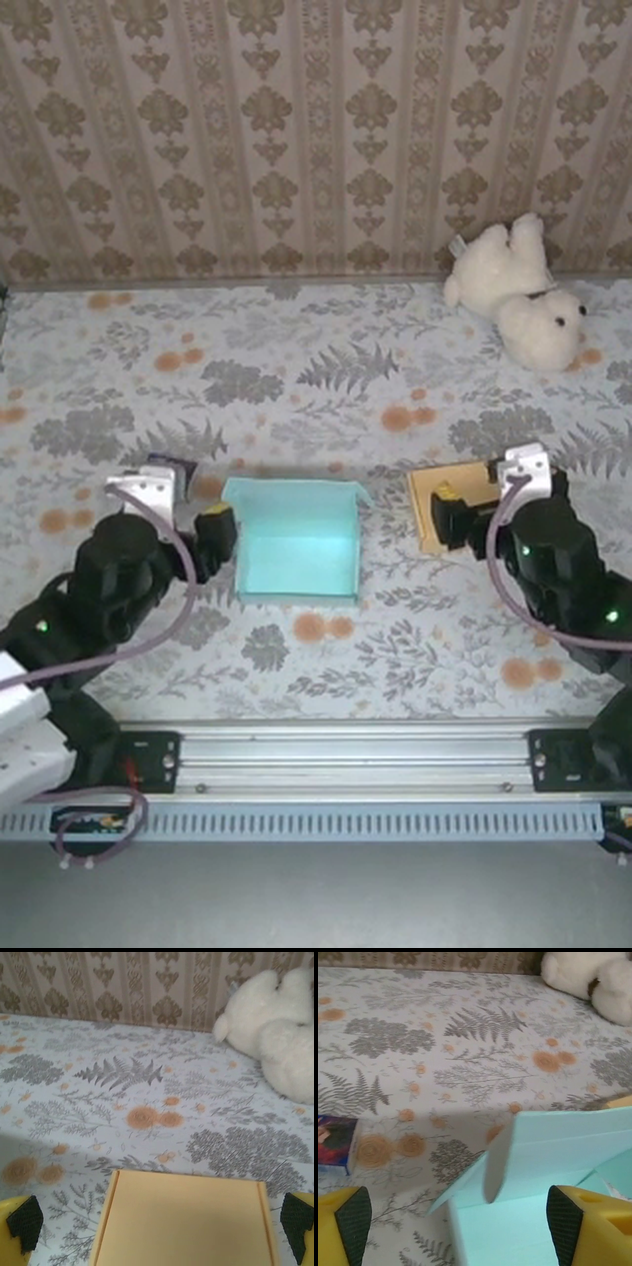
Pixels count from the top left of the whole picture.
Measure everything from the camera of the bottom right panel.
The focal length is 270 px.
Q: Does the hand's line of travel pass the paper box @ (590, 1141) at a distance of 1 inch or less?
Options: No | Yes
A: No
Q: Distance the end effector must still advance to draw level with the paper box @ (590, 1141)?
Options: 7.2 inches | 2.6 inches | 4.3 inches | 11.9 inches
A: 2.6 inches
